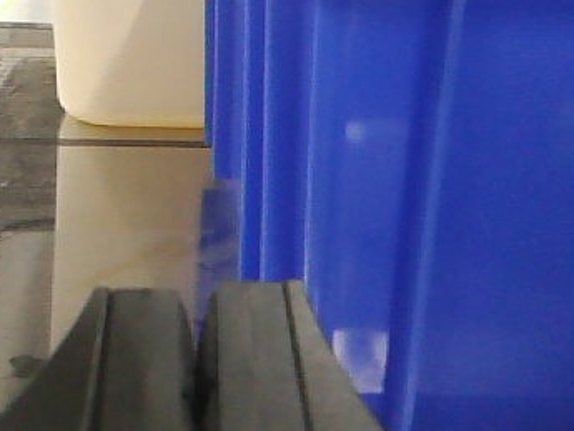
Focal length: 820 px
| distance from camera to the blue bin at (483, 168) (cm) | 23.6 |
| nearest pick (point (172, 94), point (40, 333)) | point (40, 333) |
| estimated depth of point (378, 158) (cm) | 23.3 |
